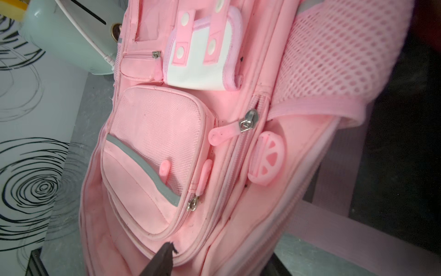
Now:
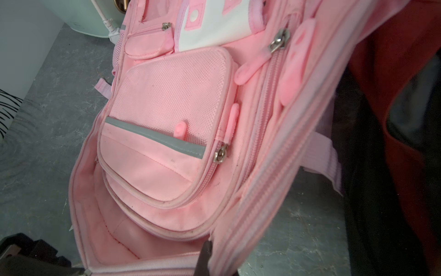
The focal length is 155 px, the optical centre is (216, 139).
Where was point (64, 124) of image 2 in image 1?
hidden
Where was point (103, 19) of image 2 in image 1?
[102, 54]
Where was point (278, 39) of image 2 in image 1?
moved
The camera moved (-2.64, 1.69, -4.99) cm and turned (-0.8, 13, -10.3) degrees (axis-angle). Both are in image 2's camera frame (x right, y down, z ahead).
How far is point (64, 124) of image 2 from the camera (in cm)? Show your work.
In image 1: hidden, so can't triangulate
Depth ≈ 34.3 cm
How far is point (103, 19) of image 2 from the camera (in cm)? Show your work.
In image 1: (102, 54)
Lens distortion: small, but non-square pixels can throw off triangulation
Depth ≈ 25.6 cm
